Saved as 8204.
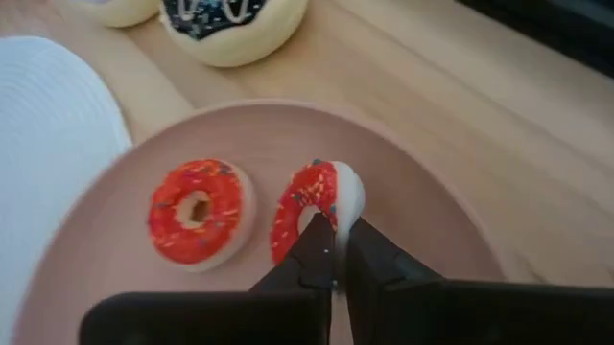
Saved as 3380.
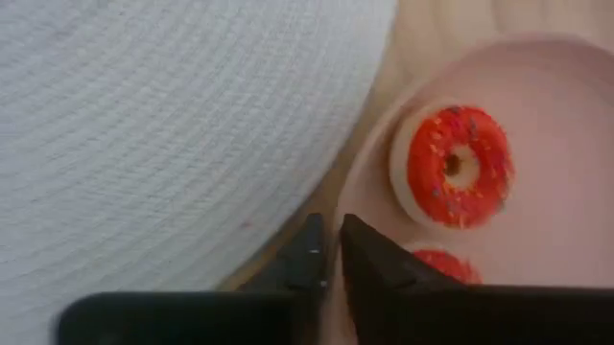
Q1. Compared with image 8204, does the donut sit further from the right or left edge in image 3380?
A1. left

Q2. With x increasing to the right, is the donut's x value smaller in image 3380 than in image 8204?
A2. no

